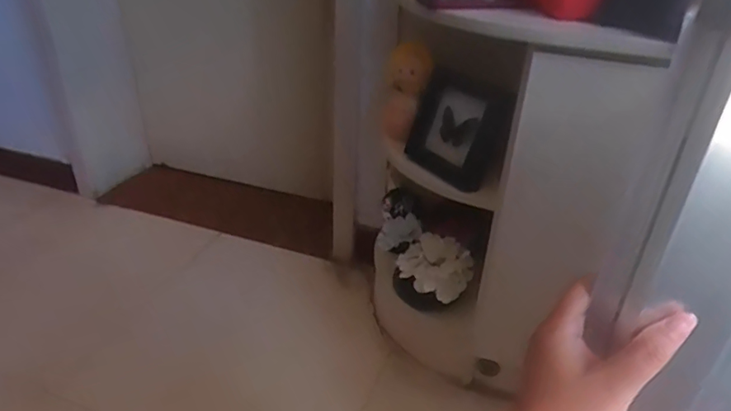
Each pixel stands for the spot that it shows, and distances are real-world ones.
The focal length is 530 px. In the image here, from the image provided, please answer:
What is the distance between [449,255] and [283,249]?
52.4 centimetres

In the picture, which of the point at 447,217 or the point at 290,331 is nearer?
the point at 447,217

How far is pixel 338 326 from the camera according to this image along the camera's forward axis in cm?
148.7

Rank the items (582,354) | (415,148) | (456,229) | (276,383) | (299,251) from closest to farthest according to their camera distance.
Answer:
(582,354)
(415,148)
(456,229)
(299,251)
(276,383)

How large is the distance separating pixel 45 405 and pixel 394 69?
1251 mm

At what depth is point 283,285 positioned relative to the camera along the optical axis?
4.700 feet

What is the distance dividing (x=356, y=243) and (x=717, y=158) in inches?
45.01

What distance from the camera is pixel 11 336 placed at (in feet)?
4.45

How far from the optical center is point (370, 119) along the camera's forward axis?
113.3 cm

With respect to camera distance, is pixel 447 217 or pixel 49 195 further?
pixel 49 195

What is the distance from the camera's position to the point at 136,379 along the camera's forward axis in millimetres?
1480

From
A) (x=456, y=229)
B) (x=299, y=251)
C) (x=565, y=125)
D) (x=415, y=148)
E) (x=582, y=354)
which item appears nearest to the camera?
(x=582, y=354)

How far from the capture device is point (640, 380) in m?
0.29

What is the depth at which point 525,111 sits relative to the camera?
770mm

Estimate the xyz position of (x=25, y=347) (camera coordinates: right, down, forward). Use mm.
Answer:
(-883, 367, 1379)

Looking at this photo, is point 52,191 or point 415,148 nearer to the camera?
point 415,148

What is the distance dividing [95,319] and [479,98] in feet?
3.81

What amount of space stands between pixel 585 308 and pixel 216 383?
4.565 ft

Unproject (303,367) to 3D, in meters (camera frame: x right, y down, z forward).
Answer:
(-0.181, 0.470, 1.542)

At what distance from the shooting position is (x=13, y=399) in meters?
1.34

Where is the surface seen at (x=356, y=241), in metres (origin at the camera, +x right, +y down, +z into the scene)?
(-0.022, 0.092, 1.366)

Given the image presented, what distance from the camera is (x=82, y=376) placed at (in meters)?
1.43

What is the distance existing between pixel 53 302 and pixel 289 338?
0.63 metres
